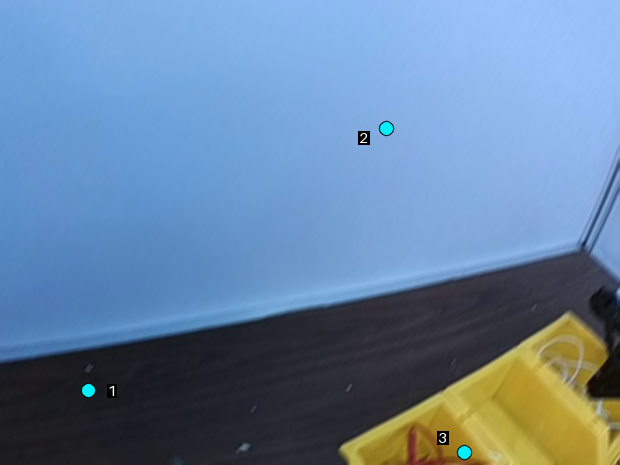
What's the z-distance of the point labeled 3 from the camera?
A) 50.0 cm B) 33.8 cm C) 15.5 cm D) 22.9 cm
B) 33.8 cm
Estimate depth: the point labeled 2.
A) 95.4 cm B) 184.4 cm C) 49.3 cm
C) 49.3 cm
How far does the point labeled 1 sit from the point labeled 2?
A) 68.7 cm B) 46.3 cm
B) 46.3 cm
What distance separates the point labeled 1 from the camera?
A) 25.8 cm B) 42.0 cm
B) 42.0 cm
